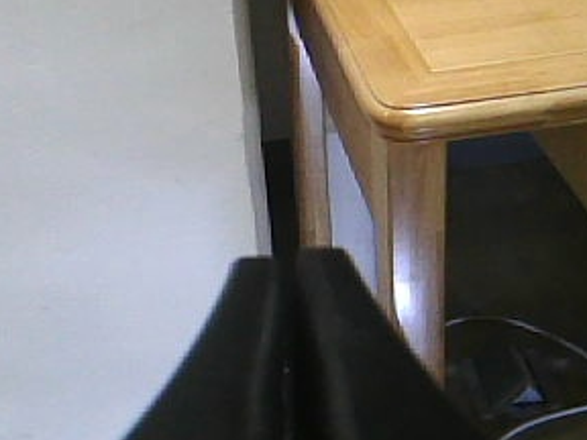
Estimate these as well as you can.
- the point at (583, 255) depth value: 1.587 m.
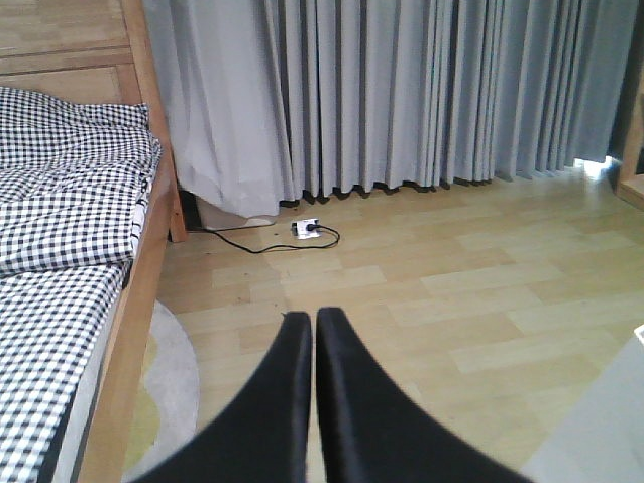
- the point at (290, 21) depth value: 1.947 m.
